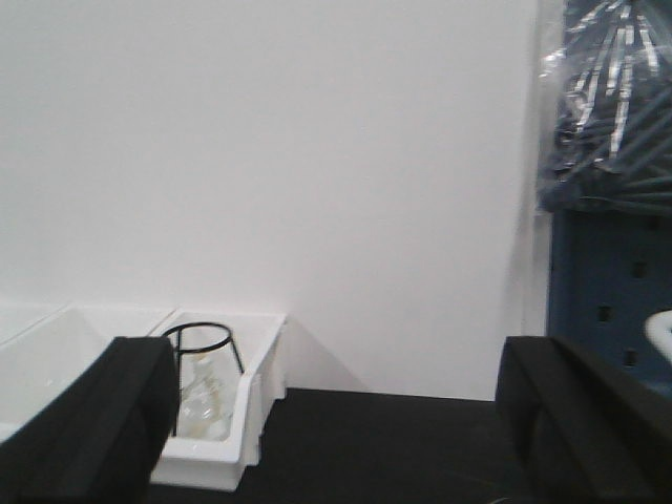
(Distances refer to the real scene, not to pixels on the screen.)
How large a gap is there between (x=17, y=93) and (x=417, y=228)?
55.6cm

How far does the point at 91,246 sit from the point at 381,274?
405 mm

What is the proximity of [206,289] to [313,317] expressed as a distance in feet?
0.507

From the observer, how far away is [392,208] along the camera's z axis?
26.43 inches

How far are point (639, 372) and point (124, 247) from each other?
687mm

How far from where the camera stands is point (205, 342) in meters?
0.641

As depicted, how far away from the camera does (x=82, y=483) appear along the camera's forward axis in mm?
69

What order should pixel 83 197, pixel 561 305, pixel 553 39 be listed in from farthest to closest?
1. pixel 83 197
2. pixel 561 305
3. pixel 553 39

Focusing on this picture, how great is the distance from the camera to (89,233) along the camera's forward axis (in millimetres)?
726

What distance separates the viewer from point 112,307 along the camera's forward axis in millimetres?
747

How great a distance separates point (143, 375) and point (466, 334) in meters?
0.645

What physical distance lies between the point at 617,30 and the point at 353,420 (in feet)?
1.792

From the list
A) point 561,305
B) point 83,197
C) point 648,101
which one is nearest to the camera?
point 648,101

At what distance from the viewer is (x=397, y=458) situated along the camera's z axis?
593 millimetres

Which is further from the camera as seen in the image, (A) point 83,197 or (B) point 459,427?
(A) point 83,197

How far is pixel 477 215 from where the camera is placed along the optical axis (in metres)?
0.662

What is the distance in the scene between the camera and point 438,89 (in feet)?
2.085

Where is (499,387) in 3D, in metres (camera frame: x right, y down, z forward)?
(0.035, 0.033, 0.114)

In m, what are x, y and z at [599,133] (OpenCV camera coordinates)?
(0.276, -0.106, 0.550)

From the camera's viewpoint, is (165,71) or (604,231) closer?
(604,231)

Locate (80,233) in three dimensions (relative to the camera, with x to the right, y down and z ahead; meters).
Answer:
(-0.355, -0.001, 0.728)

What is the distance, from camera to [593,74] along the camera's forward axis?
56.6 cm
